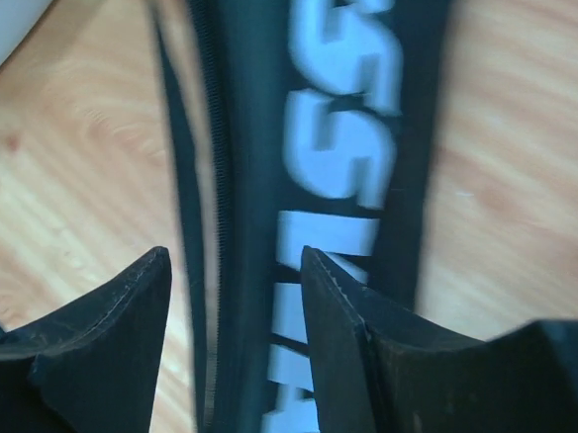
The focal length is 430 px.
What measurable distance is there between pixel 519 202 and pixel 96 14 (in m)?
0.293

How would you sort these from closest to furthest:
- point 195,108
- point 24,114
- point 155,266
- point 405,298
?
point 155,266
point 405,298
point 195,108
point 24,114

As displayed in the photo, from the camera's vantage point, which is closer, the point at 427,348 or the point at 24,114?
the point at 427,348

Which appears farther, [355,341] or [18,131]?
[18,131]

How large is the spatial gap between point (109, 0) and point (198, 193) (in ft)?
0.515

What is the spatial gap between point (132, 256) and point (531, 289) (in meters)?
0.227

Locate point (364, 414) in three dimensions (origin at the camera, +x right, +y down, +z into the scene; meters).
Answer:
(0.012, 0.033, 0.073)

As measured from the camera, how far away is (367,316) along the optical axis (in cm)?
8.8

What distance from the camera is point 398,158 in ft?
0.738

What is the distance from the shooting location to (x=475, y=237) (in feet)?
0.750

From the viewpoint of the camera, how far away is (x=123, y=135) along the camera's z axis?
0.277 meters

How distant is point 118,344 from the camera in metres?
0.082

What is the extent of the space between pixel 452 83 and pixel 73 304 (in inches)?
8.47

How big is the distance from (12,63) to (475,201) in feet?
1.102

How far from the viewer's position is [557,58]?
0.223 m

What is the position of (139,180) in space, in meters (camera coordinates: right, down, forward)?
(-0.100, -0.024, 0.273)

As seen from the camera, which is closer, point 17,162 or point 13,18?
point 13,18

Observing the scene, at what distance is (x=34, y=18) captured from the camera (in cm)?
28.7

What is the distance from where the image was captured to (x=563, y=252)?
22.0 centimetres

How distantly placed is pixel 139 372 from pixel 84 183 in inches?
8.72

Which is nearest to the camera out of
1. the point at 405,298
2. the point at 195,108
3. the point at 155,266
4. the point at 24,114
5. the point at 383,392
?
the point at 383,392

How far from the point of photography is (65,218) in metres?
0.285

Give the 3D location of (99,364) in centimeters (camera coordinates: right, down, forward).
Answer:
(-3.3, 2.6, 7.2)
